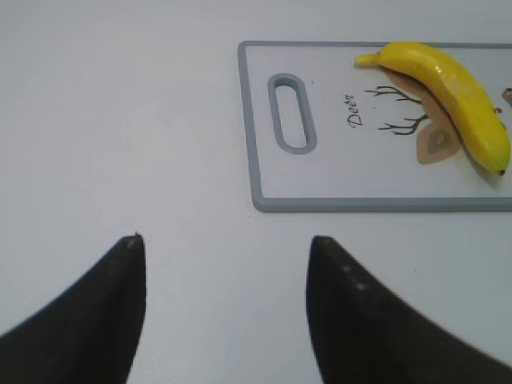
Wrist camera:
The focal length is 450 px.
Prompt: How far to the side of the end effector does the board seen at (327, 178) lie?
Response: 9.5 centimeters right.

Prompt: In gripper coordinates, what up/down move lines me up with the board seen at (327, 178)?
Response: 9.5 centimeters down.

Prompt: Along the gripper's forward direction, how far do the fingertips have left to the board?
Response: About 27.6 centimeters.

